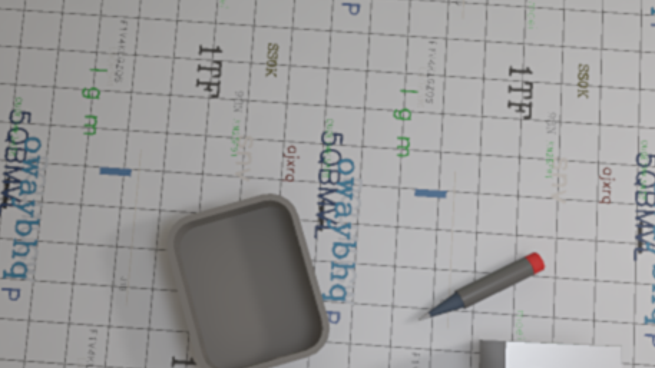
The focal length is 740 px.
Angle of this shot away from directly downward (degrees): 12
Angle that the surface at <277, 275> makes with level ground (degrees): 0
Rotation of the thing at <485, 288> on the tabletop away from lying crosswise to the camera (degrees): 26
